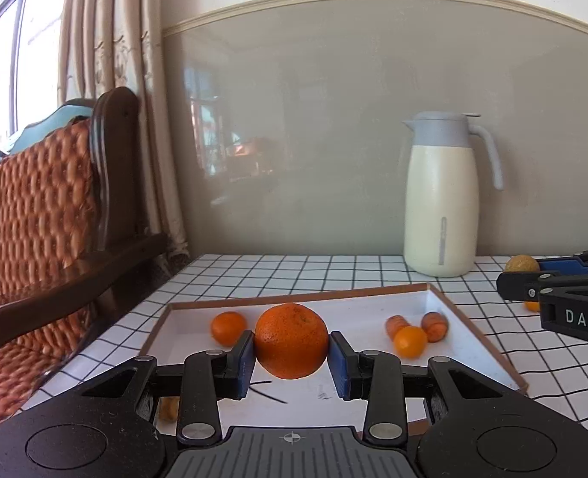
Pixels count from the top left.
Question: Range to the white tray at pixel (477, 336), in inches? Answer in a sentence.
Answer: The z-distance from the camera to the white tray at pixel (477, 336) is 10.6 inches.

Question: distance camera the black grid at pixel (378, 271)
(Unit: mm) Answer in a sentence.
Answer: The black grid at pixel (378, 271) appears at a camera distance of 550 millimetres.

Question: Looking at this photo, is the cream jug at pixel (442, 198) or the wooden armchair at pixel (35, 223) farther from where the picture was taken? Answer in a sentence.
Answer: Comparing how far the cream jug at pixel (442, 198) and the wooden armchair at pixel (35, 223) are from the camera, the farther is the wooden armchair.

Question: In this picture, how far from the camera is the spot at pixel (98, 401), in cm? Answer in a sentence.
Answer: The distance between the lens and the spot at pixel (98, 401) is 6.1 centimetres.

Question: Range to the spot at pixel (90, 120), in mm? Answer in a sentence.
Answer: In camera coordinates, the spot at pixel (90, 120) has a depth of 548 millimetres.

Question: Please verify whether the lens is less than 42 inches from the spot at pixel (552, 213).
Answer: Yes.

